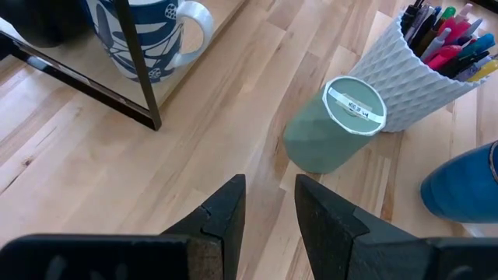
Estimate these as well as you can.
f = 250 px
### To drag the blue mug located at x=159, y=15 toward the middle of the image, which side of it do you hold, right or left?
right

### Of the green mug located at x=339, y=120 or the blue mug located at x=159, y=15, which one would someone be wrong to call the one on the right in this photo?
the blue mug

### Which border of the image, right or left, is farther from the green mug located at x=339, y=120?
left

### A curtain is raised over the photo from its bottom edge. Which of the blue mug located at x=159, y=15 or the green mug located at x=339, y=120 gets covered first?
the green mug

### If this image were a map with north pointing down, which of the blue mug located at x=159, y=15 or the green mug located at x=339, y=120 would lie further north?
the green mug

